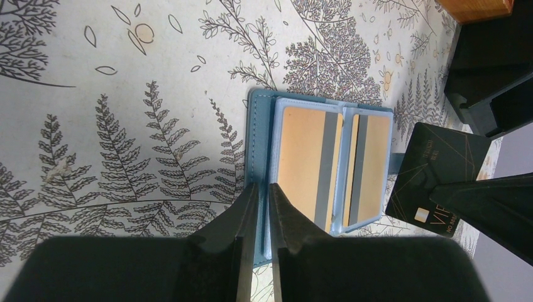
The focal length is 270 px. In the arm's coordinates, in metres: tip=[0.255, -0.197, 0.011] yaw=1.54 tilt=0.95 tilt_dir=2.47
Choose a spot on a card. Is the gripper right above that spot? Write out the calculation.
Card: pixel (447, 151)
Going straight down, the gripper lands at: (261, 187)
Error right in the image ≈ 0.155 m
Error up in the image ≈ 0.011 m
Image right, in the arm's axes = (cos(yaw), sin(yaw)) = (cos(1.54), sin(1.54)) = (0.031, 1.000)
Image up, in the arm's axes = (-sin(yaw), cos(yaw)) = (-1.000, 0.031)
Move = error right × image right + error up × image up = 0.155 × (0.031, 1.000) + 0.011 × (-1.000, 0.031) = (-0.006, 0.155) m
New position = tip + move = (0.255, -0.197) + (-0.006, 0.155) = (0.249, -0.042) m
Distance to move = √((-0.006)² + 0.155²) = 0.155 m
Lined up (within 0.02 m)? 0.155 ≥ 0.02, so no
